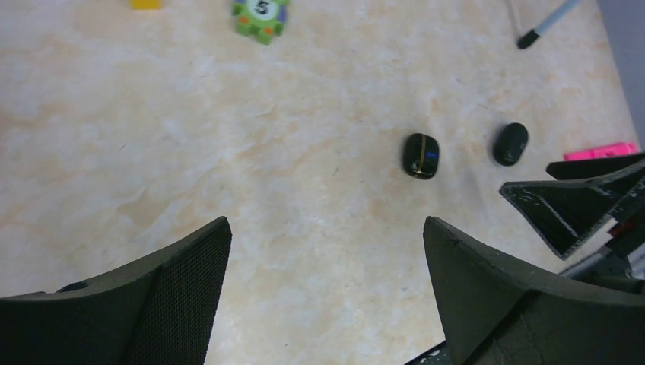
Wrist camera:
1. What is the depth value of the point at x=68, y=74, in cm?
28.0
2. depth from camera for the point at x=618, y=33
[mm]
582
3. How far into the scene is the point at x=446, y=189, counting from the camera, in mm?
414
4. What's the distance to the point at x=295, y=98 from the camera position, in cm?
35.3
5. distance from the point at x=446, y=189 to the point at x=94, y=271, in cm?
37.8
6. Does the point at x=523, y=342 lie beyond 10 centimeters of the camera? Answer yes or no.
No
